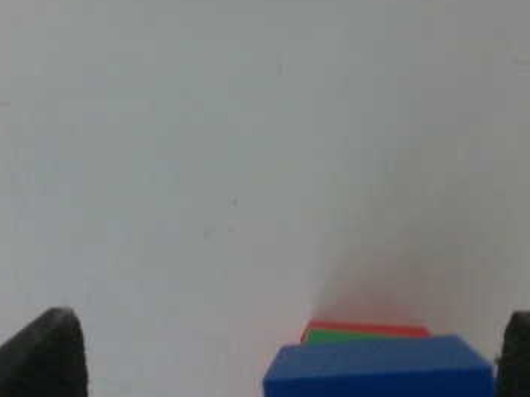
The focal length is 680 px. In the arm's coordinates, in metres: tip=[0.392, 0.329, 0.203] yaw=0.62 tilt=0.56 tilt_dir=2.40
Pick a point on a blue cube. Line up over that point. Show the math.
Blue cube: at (376, 390)
Going straight down, the gripper lands at: (319, 336)
Gap right in the image: about 0.017 m
Gap up in the image: about -0.009 m
Image right, in the arm's axes = (cos(yaw), sin(yaw)) = (cos(0.62), sin(0.62)) = (0.814, 0.581)
Image up, in the arm's axes = (-sin(yaw), cos(yaw)) = (-0.581, 0.814)
Move = gap right * image right + gap up * image up = 0.017 * (0.814, 0.581) + (-0.009) * (-0.581, 0.814) = (0.019, 0.003) m
Goal = tip + move = (0.392, 0.329) + (0.019, 0.003) = (0.411, 0.332) m
Distance to move = sqrt(0.019^2 + 0.003^2) = 0.019 m
Lined up already (within 0.02 m)? 0.019 < 0.02, so yes
